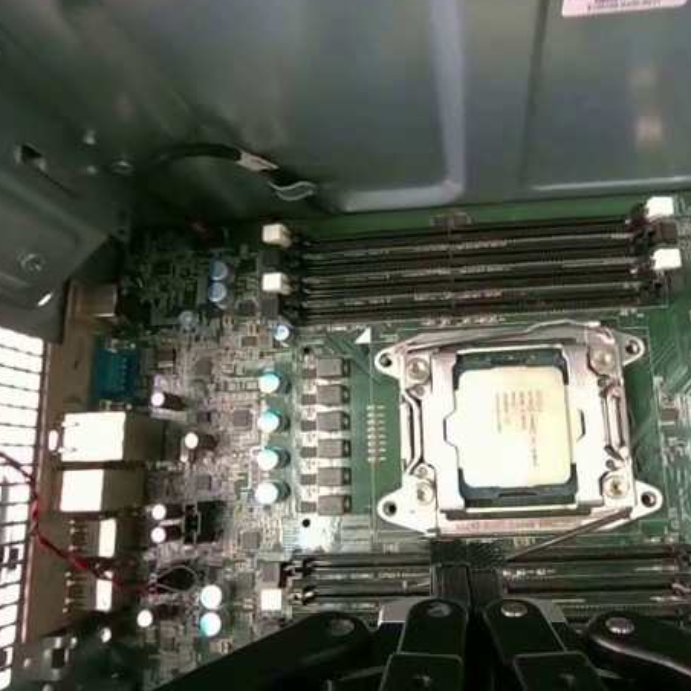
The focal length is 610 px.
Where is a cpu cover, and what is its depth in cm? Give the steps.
Position in the image: (428, 415)
Opposite edges: (505, 327), (522, 534)
Apparent size = √((522 − 505)² + (534 − 327)²) = 208 px
Actual size ≈ 7.6 cm
Distance from the camera = focal length × actual size ÷ apparent size = 610 × 7.6 ÷ 208 = 22.3 cm
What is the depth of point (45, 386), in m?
0.209
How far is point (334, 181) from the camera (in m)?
0.235
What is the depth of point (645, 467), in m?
0.221
